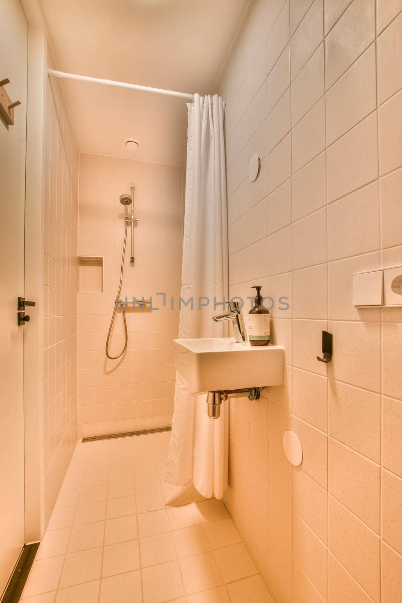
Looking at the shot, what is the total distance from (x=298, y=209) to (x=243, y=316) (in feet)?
1.81

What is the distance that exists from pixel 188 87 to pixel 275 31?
0.83 metres

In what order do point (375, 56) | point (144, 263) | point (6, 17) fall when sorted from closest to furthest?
point (375, 56)
point (6, 17)
point (144, 263)

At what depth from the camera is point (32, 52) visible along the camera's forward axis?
3.80ft

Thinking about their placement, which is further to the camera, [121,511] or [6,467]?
[121,511]

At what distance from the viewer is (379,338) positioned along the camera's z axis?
548 mm

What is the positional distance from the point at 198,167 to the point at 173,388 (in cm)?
179

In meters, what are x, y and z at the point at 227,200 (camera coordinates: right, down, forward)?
(0.14, -0.55, 1.40)

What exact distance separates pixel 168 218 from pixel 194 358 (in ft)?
5.93

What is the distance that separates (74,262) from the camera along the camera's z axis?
204cm

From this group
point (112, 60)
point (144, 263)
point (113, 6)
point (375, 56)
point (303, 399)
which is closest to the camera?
point (375, 56)

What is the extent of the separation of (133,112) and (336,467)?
2162 mm

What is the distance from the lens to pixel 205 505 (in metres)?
1.38

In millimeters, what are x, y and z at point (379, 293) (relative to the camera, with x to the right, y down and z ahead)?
(368, -17, 531)

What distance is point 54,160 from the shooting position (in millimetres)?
1431

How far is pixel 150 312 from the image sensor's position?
7.59 feet

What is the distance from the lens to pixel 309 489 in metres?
0.75

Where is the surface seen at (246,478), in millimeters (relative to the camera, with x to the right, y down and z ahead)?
(205, 788, 1146)

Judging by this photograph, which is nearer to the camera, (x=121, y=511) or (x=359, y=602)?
(x=359, y=602)

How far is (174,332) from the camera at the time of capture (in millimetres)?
2346

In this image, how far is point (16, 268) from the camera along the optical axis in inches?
41.6

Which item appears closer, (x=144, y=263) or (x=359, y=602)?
(x=359, y=602)

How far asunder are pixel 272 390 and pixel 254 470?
1.30ft
